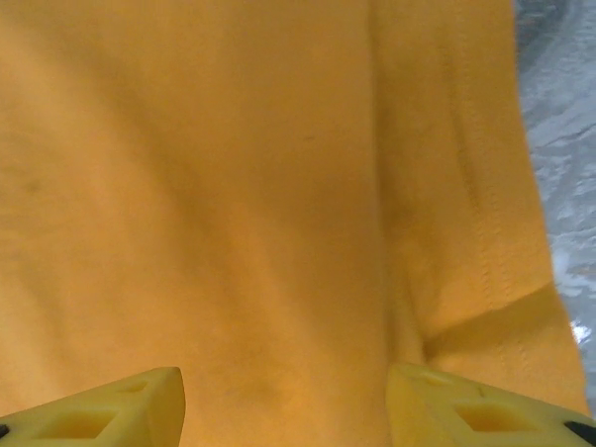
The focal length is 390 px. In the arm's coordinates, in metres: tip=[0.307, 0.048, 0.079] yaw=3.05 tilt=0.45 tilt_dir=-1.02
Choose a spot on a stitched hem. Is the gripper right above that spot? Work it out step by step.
Stitched hem: pixel (486, 208)
Spot straight below the gripper: (327, 313)
Error right in the picture ≈ 0.057 m
Error up in the picture ≈ 0.040 m
Picture right, in the arm's axes = (cos(yaw), sin(yaw)) = (cos(3.05), sin(3.05)) = (-0.996, 0.091)
Picture up, in the arm's axes = (-sin(yaw), cos(yaw)) = (-0.091, -0.996)
Move = error right * picture right + error up * picture up = 0.057 * (-0.996, 0.091) + 0.040 * (-0.091, -0.996) = (-0.060, -0.035) m
New position = tip + move = (0.307, 0.048) + (-0.060, -0.035) = (0.247, 0.013) m
Distance to move = sqrt((-0.060)^2 + (-0.035)^2) = 0.069 m
Lined up (within 0.02 m)? 0.069 >= 0.02, so no
